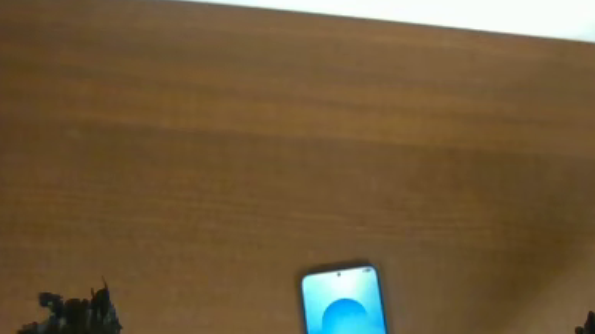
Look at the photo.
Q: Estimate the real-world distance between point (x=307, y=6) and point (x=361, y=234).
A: 25.7 cm
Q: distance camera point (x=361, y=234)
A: 49.6 cm
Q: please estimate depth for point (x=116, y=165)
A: 51.1 cm
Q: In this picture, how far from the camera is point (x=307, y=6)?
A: 55.4 cm
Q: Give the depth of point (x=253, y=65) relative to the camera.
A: 54.3 cm
